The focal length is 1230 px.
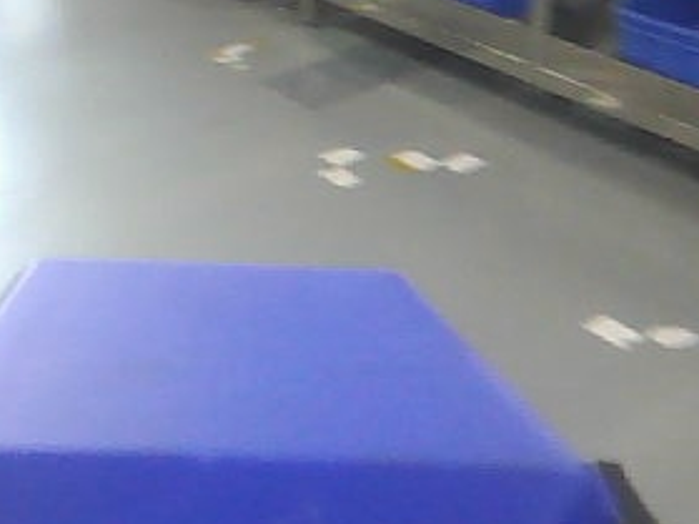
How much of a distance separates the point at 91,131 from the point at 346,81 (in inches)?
21.54

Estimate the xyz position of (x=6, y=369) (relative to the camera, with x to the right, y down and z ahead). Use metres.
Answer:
(-0.026, 0.008, 0.090)

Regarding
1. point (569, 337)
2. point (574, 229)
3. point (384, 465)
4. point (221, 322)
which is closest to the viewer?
point (384, 465)

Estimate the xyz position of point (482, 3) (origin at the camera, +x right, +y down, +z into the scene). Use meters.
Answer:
(0.246, -0.486, 2.368)

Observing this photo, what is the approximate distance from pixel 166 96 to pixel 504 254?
82.3cm

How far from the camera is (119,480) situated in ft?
0.252

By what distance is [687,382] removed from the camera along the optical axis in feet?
5.761

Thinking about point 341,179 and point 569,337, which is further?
point 341,179

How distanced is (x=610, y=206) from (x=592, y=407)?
0.541 metres

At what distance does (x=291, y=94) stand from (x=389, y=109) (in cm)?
20.2

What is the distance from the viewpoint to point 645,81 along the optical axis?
7.117 feet

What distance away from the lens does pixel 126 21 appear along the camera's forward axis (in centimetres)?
278.1

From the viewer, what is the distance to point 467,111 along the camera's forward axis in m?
2.437

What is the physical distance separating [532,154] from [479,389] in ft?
7.320

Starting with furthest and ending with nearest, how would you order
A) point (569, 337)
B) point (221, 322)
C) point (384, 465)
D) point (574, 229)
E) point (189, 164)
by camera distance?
point (189, 164) > point (574, 229) > point (569, 337) > point (221, 322) > point (384, 465)

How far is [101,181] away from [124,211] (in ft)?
0.376

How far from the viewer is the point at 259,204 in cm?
211.2

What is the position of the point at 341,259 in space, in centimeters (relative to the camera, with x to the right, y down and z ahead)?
(-1.2, -0.4, 196.6)

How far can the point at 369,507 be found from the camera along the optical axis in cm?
7.7

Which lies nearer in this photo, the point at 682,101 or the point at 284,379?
the point at 284,379

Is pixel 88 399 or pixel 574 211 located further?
pixel 574 211

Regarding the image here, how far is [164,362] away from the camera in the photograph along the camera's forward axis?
9.5 cm

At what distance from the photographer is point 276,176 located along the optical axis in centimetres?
220.0
